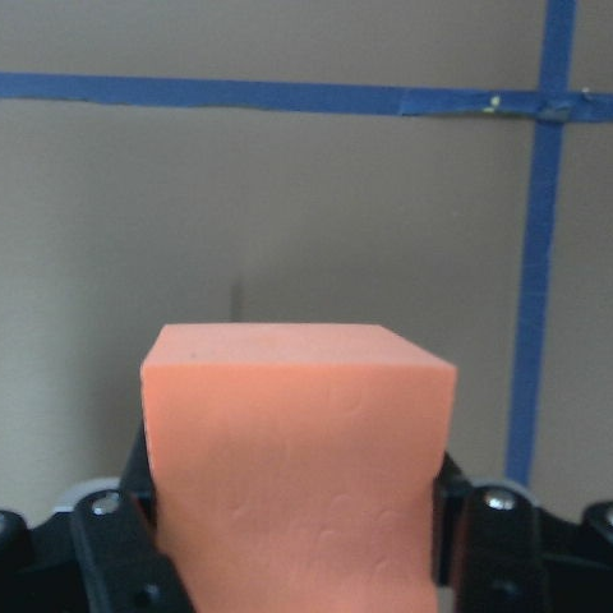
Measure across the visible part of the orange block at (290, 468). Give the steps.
Real span ≈ 5.9 cm
Edges: (151, 468), (438, 468)
Apparent span = 438 − 151 = 287 px
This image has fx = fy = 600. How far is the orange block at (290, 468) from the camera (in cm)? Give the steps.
Distance from the camera = focal length × real span ÷ apparent span = 600 × 5.9 ÷ 287 = 12.3 cm
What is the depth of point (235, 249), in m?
0.214
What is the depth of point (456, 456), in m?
0.217
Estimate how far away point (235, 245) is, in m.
0.214
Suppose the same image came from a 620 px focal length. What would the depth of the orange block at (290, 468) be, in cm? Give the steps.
Distance from the camera = focal length × real span ÷ apparent span = 620 × 5.9 ÷ 287 = 12.7 cm
